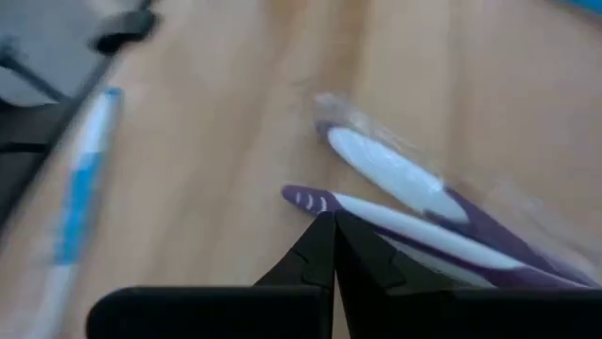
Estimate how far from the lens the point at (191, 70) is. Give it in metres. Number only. 0.193
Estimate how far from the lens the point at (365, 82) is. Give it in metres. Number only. 0.145
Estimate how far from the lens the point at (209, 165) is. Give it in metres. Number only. 0.150
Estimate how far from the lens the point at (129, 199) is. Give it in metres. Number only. 0.155
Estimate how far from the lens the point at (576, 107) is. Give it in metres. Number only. 0.110
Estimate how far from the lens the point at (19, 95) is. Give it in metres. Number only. 0.242
